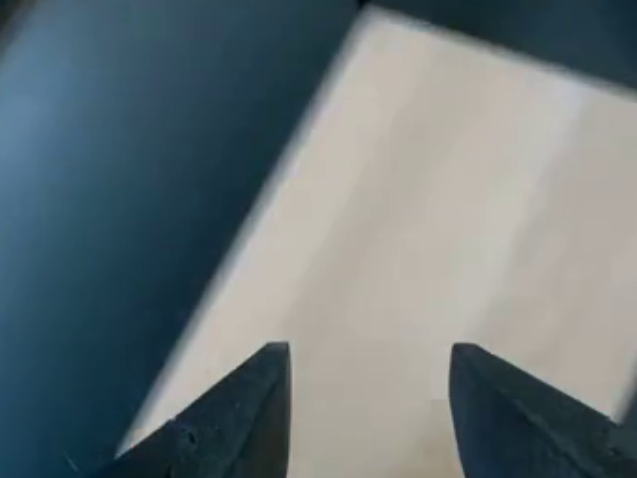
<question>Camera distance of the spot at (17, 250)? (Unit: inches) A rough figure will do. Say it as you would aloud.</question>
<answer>sixteen inches</answer>
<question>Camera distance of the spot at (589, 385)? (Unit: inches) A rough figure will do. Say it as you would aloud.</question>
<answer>ten inches</answer>
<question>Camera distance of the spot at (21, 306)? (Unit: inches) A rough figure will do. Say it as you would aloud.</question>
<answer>sixteen inches</answer>
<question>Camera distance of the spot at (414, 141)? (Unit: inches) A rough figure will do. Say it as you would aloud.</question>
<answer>thirteen inches</answer>
